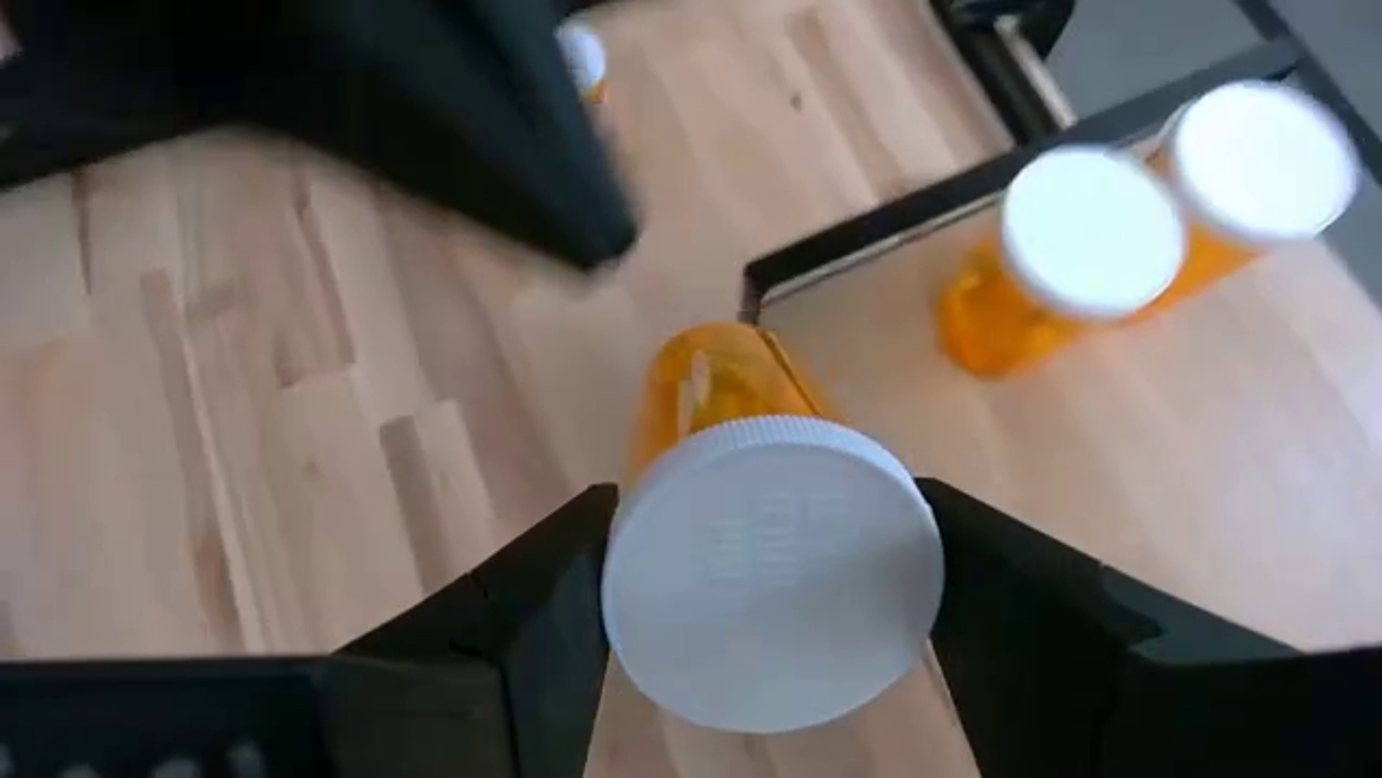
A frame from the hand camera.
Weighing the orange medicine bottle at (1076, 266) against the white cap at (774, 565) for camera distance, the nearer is the white cap.
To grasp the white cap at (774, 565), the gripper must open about 4.3 centimeters.
